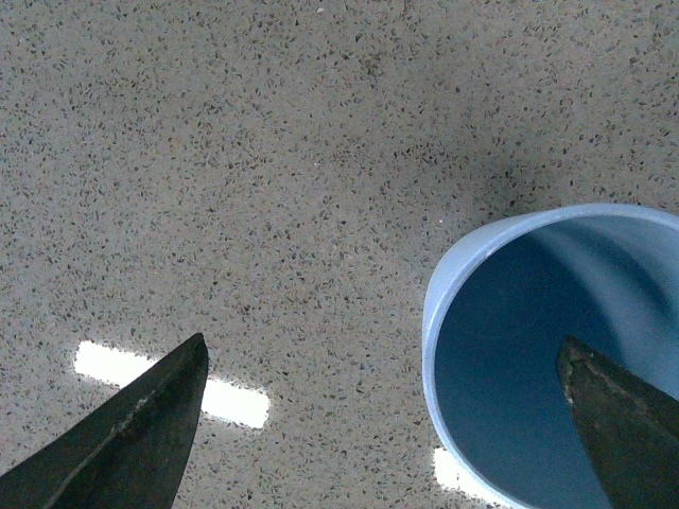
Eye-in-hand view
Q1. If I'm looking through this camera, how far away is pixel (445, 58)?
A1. 0.195 metres

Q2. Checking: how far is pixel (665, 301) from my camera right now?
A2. 0.125 metres

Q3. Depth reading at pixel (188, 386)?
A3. 0.088 metres

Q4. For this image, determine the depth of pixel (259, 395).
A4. 0.217 metres

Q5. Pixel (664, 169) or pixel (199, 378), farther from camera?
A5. Pixel (664, 169)

